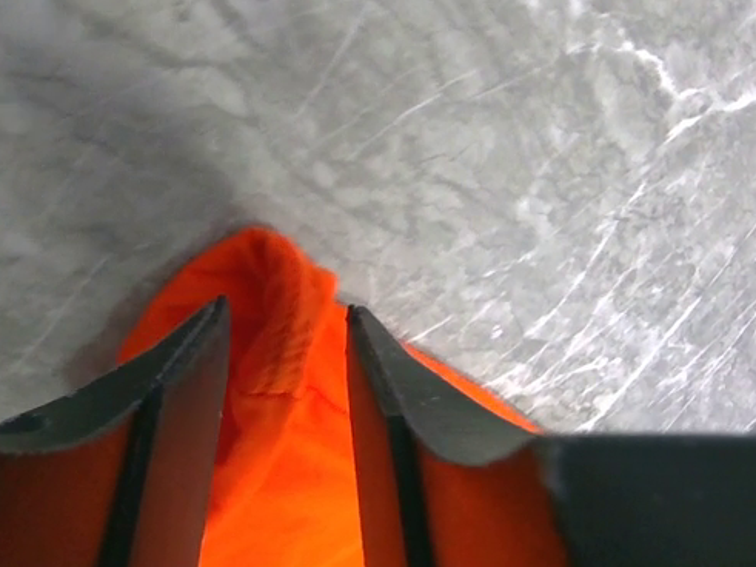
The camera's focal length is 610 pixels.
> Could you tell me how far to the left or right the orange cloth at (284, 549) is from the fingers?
0.004 m to the left
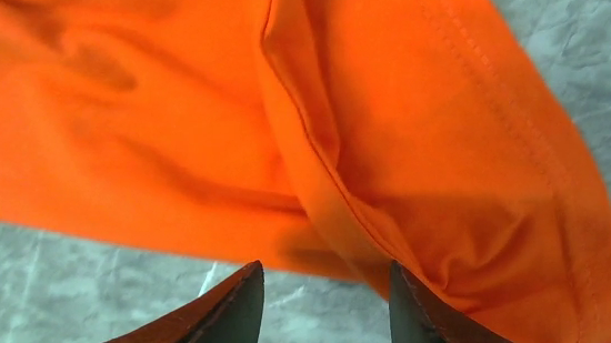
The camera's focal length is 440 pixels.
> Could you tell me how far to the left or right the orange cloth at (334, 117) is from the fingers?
0.003 m to the right
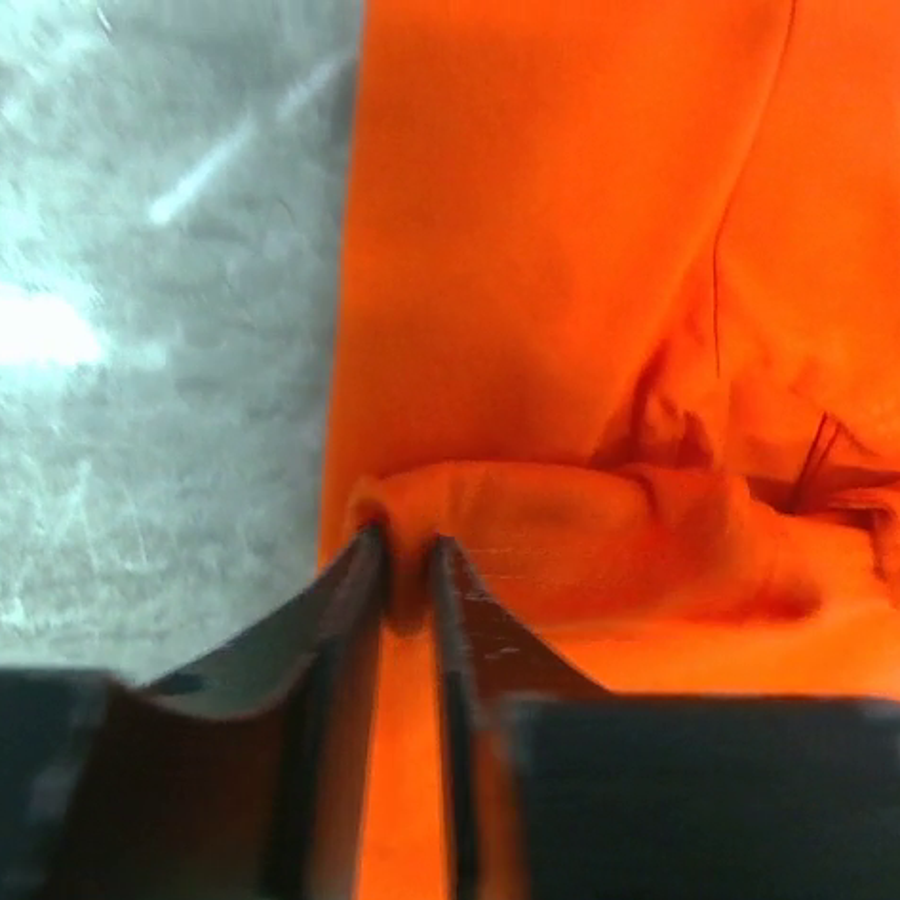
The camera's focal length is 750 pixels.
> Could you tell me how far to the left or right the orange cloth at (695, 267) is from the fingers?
0.059 m to the right
